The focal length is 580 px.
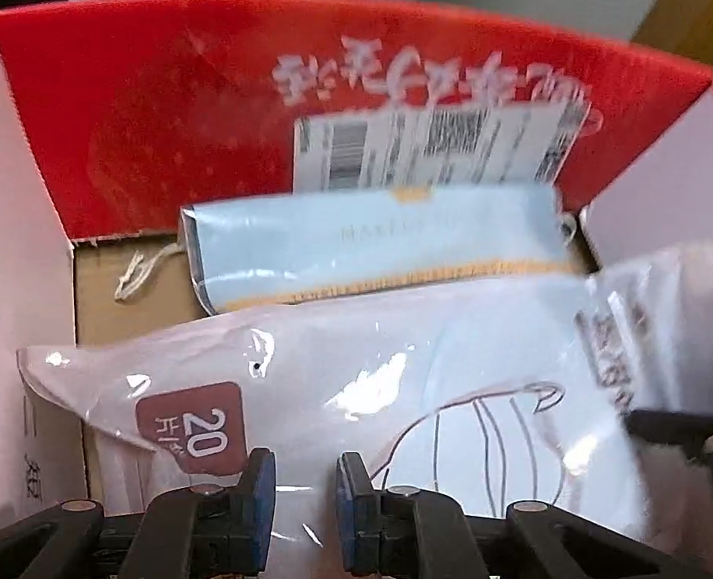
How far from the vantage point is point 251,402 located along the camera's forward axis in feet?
0.52

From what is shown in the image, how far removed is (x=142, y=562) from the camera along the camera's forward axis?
0.233ft

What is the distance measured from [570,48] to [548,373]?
0.411 feet

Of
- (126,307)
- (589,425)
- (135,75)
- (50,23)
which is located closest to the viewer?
(50,23)

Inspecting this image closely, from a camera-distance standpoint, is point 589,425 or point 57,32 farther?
point 589,425

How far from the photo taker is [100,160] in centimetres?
19.2

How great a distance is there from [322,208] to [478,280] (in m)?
0.06

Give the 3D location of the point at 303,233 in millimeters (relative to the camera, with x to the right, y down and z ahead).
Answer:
(-19, -20, 209)

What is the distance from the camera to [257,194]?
0.762 ft

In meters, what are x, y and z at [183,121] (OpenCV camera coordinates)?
(-0.059, -0.059, 0.189)

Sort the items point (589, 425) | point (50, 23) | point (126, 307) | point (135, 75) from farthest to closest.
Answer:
point (126, 307)
point (589, 425)
point (135, 75)
point (50, 23)

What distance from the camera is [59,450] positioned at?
152 millimetres

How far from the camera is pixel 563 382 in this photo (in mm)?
201

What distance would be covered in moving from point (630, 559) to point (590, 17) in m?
0.77

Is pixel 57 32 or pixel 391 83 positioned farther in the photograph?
pixel 391 83

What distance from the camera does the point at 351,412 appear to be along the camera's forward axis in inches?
6.70

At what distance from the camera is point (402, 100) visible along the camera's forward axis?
0.21 metres

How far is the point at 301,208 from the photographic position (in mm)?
215

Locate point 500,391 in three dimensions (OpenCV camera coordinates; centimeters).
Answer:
(4.9, 3.4, 19.1)

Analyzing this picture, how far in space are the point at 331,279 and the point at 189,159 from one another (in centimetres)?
7.0

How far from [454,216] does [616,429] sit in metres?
0.10

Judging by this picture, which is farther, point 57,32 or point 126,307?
point 126,307

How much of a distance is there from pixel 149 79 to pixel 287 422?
11.6 centimetres
